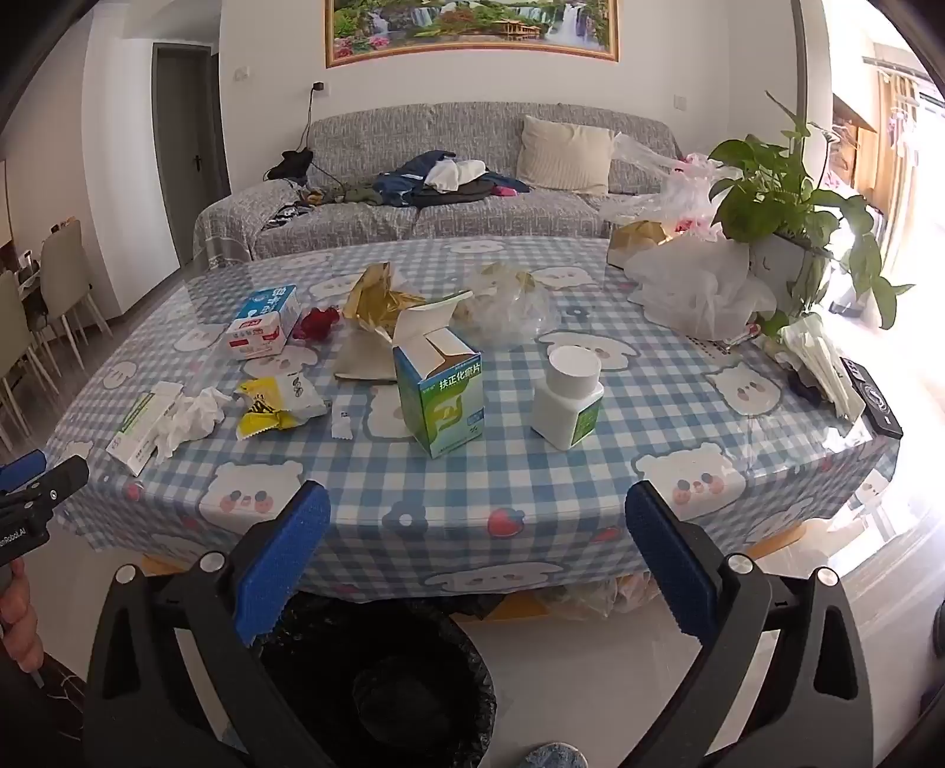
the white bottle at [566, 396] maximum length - 7.7 cm.
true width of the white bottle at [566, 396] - 4.8 cm.
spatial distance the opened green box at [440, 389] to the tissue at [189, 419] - 24.4 cm.
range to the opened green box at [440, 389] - 22.7 cm.
